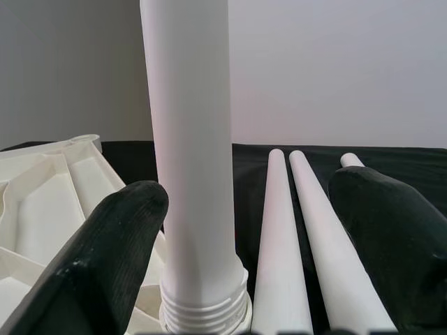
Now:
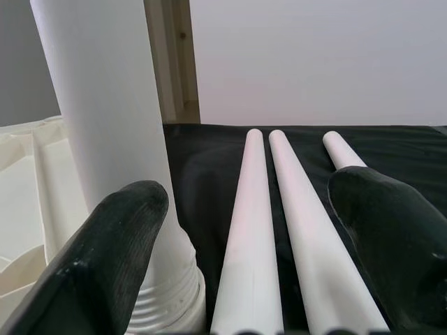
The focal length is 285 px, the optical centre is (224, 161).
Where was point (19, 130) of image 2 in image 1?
[50, 149]
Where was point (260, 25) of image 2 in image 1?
[277, 49]
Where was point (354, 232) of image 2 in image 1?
on the gripper
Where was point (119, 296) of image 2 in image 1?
on the gripper
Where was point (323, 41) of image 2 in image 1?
[339, 65]
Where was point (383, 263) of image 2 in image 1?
on the gripper
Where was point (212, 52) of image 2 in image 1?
[231, 74]
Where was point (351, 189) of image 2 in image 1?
on the gripper
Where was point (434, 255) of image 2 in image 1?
on the gripper
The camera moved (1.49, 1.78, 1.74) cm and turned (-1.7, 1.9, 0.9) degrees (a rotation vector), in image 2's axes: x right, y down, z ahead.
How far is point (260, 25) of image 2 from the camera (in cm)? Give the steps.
Same point in image 1: (277, 49)
Lens distortion: small
With the camera's turn undone = (277, 49) rotated by (1.7, -1.9, -0.9) degrees = (266, 39)
Parallax in y = 39 - 25 = 14 px
Pixels from centre = 39 - 161 = -122 px
Depth = (focal length * move down - pixels from centre * move ahead) / parallax = (285 * 1.78 - (-122) * 1.74) / 14 = (507.3 - (-212.28)) / 14 = 719.58 / 14 = 51.4 cm
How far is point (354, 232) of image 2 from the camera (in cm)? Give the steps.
Same point in image 1: it moves with the camera, so can't triangulate
Depth ≈ 8.3 cm
